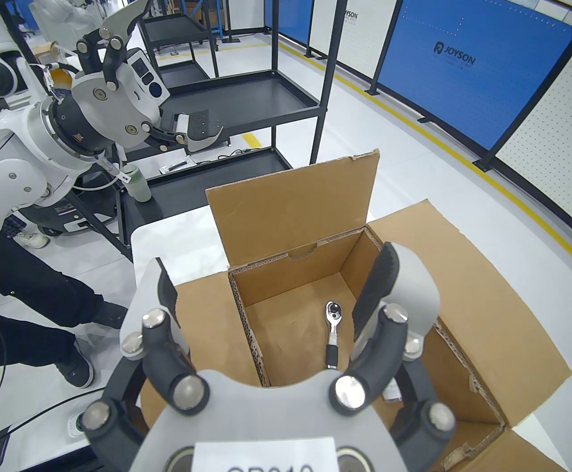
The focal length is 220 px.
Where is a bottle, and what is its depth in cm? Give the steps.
Location: (137, 187)
Edges: (126, 164), (144, 201)
Span in pixels = √((144 - 126)² + (201 - 164)²) = 41 px
Actual span ≈ 13.9 cm
Depth = focal length × actual span / span in pixels = 220 × 13.9 / 41 = 74.6 cm
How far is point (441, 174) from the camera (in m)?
1.660
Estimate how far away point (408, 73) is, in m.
2.019
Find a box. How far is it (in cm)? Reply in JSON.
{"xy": [300, 246], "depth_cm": 33.3}
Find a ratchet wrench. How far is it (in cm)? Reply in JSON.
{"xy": [332, 309], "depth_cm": 40.4}
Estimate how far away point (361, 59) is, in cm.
234.5
